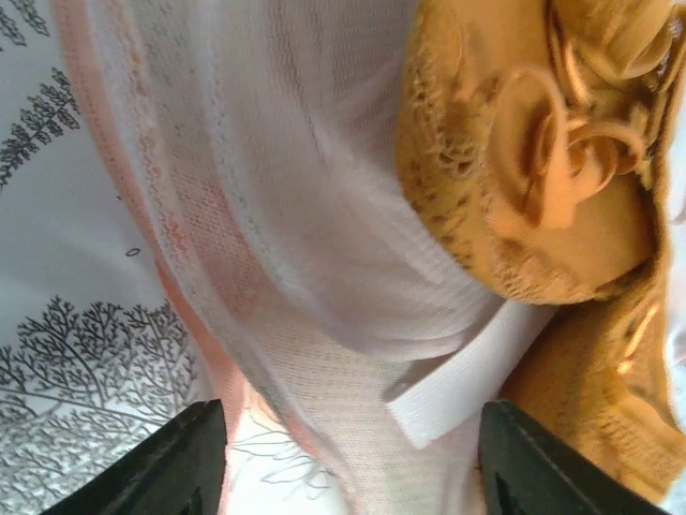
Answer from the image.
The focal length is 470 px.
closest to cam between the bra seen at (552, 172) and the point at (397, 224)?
the bra seen at (552, 172)

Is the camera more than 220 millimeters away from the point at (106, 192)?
no

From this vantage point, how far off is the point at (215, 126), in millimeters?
approximately 111 millimeters

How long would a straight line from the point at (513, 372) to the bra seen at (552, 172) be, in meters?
approximately 0.070 meters

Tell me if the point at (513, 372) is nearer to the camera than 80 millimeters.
no

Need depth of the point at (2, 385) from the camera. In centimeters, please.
approximately 9.8 centimeters

